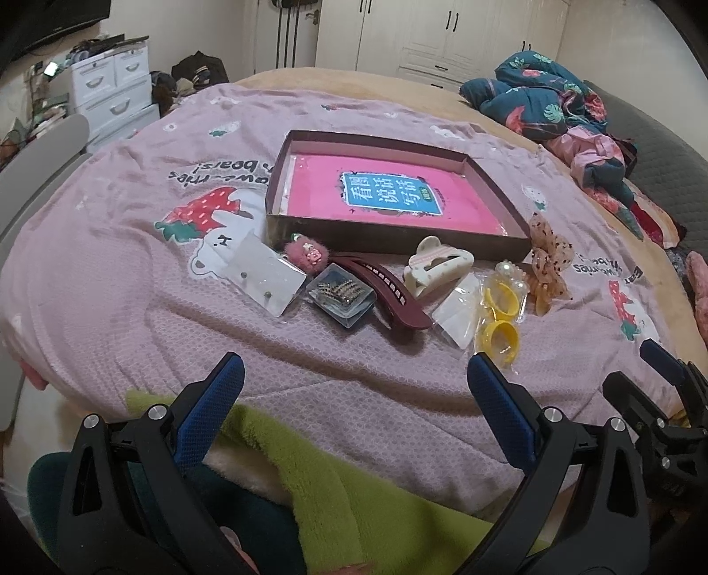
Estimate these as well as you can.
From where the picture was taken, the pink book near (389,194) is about 0.332 metres away.
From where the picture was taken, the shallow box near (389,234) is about 0.241 metres away.
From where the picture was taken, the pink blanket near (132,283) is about 0.192 metres away.
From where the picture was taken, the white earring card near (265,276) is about 0.206 metres away.
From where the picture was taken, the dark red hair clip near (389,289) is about 0.210 metres away.
